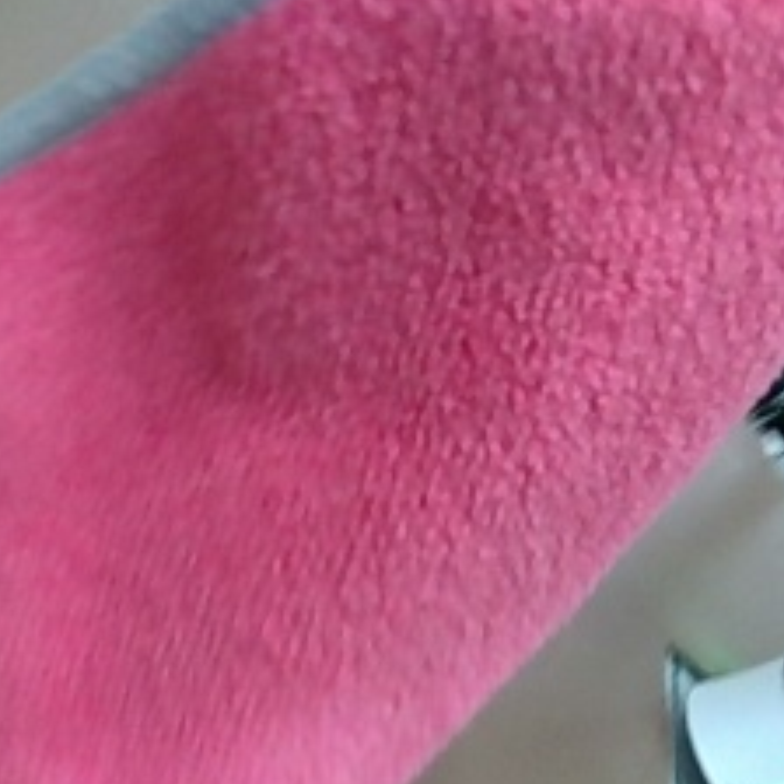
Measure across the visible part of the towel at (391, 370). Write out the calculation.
Real span ≈ 10.8 cm
Opposite edges: (57, 86), (611, 558)
Span in the image = √((611 - 57)² + (558 - 86)²) = 728 px
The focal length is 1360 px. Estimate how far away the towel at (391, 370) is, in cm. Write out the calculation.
Depth = focal length · real span / span in the image = 1360 · 10.8 / 728 = 20.2 cm
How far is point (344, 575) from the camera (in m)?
0.21
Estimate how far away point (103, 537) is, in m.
0.22
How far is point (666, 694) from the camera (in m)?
1.07
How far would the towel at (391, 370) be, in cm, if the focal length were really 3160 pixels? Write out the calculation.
Depth = focal length · real span / span in the image = 3160 · 10.8 / 728 = 46.9 cm
